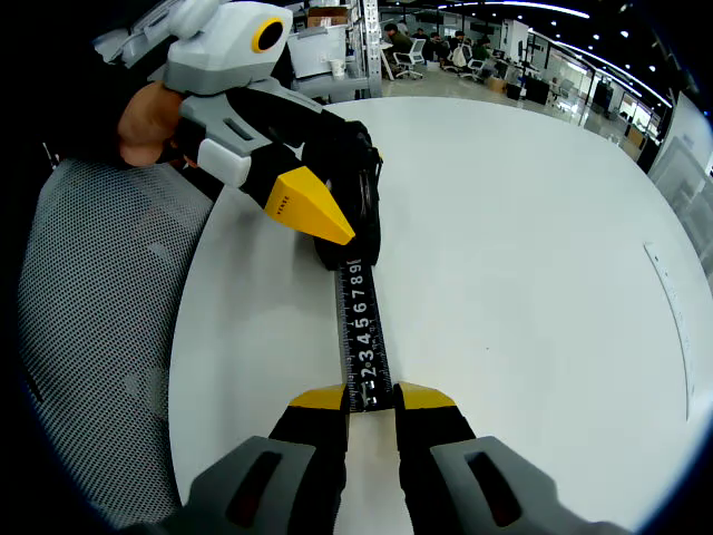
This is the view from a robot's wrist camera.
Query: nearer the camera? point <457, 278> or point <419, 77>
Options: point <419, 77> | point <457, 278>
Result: point <457, 278>
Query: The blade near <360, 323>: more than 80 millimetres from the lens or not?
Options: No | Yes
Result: Yes
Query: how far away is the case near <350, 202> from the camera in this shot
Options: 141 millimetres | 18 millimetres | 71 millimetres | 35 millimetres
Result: 141 millimetres
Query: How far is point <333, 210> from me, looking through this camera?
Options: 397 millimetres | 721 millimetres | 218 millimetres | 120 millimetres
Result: 120 millimetres
